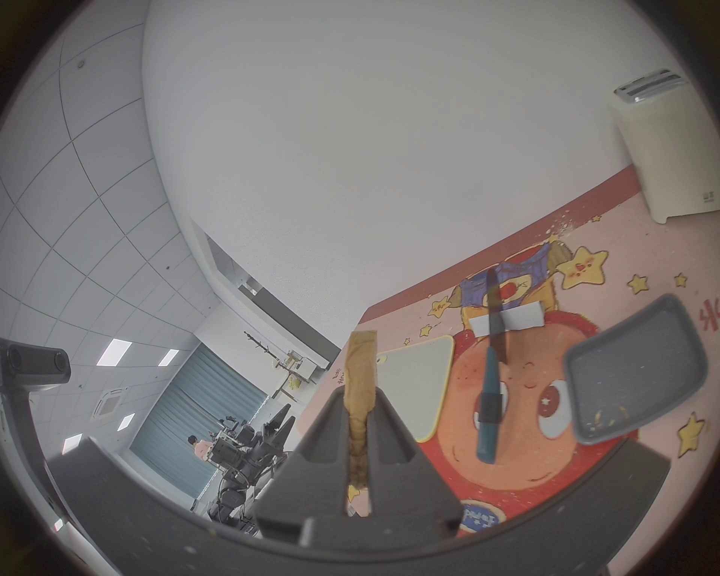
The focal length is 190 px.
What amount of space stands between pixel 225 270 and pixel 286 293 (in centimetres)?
312.4

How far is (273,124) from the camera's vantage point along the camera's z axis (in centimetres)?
45.4

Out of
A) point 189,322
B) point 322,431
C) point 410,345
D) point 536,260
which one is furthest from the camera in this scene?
point 189,322

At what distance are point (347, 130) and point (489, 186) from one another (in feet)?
1.153

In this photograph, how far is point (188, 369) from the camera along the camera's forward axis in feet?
14.322

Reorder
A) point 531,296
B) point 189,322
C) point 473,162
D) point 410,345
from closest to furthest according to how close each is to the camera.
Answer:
point 531,296
point 473,162
point 410,345
point 189,322

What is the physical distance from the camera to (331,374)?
2.300 feet

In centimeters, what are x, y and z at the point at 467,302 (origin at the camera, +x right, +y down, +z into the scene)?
(22.6, 3.1, 37.6)

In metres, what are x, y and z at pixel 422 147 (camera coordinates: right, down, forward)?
(0.135, -0.302, 0.350)

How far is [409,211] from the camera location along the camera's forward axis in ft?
1.585

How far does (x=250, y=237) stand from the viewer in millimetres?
1066

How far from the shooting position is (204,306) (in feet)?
12.551

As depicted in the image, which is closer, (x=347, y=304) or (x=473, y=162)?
(x=473, y=162)

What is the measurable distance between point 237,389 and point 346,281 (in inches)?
242.32

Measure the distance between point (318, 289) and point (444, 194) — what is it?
0.830m

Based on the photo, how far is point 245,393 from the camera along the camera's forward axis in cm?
488.6

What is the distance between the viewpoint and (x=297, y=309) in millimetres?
1534

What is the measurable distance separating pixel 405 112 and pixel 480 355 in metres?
0.479

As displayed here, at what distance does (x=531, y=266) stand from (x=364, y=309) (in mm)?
769

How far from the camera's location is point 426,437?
0.750ft

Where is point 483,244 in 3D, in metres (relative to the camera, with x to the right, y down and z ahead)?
(0.314, -0.111, 0.437)

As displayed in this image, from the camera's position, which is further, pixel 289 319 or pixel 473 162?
pixel 289 319
